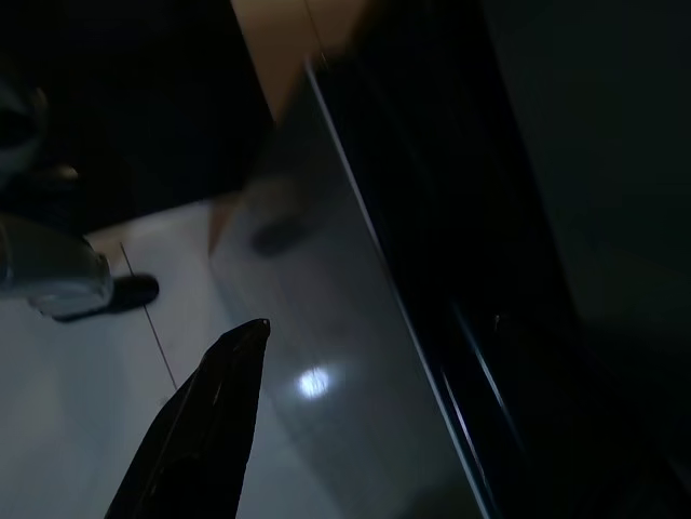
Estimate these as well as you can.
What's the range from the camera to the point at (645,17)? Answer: about 0.064 m
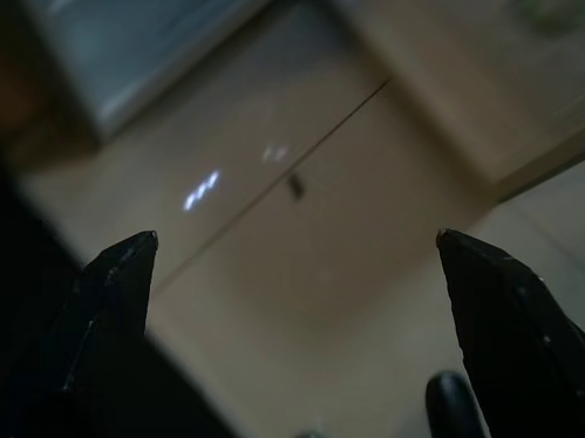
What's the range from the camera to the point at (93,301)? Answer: about 0.077 m
